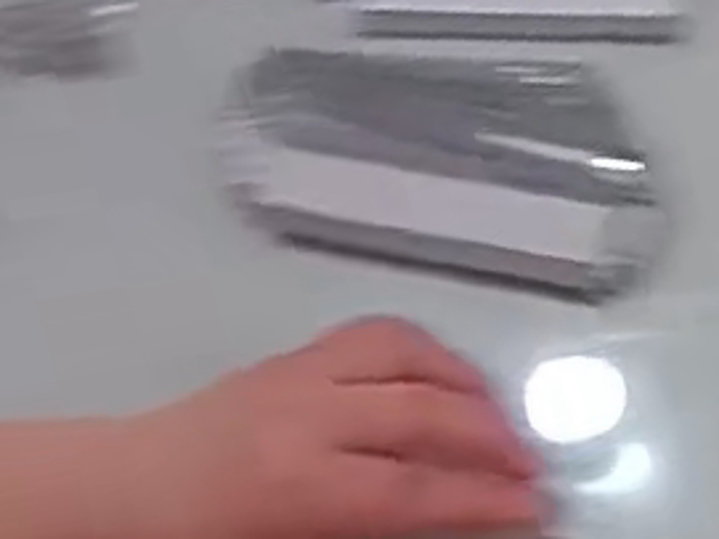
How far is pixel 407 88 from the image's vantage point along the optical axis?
0.587 meters

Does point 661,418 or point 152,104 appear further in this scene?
point 152,104

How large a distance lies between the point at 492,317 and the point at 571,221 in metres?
0.050

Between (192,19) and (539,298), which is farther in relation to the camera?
(192,19)

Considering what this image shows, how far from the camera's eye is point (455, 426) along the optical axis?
0.490m

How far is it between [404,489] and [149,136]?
0.649ft

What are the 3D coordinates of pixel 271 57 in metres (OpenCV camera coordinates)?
(-0.032, -0.081, 0.611)

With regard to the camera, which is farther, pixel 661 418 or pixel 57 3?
pixel 57 3

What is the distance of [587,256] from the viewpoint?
1.777 ft

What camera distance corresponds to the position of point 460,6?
1.997 ft

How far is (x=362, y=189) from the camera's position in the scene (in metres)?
0.565

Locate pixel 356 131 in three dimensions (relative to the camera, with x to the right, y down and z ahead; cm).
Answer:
(0.0, -5.0, 57.5)

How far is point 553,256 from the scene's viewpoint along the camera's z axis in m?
0.544

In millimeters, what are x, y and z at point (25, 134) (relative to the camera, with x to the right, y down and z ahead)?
(-127, -52, 638)

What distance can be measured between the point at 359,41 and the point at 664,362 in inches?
6.82

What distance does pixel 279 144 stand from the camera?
0.579m

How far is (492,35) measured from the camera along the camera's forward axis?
598mm

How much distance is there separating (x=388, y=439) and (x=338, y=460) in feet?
0.054

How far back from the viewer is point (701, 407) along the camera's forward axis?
21.68 inches

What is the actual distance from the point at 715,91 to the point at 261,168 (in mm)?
170
